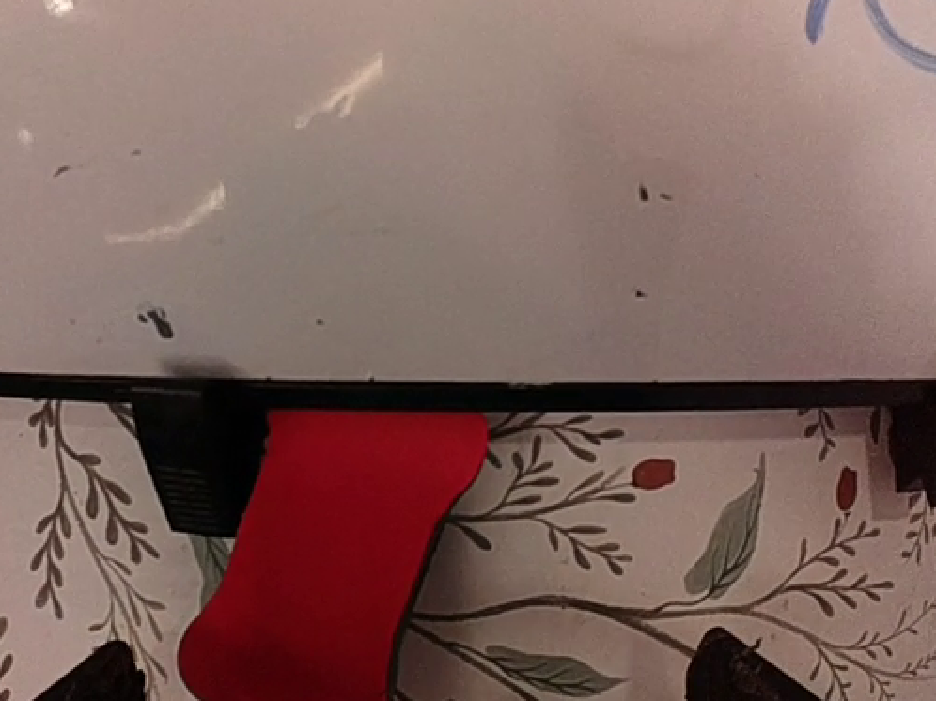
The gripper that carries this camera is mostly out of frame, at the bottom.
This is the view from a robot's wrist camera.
Cam-frame gripper up/down to face the red eraser at x=331, y=572 - Up.
the red eraser at x=331, y=572 side relative to gripper (left/right) - Left.
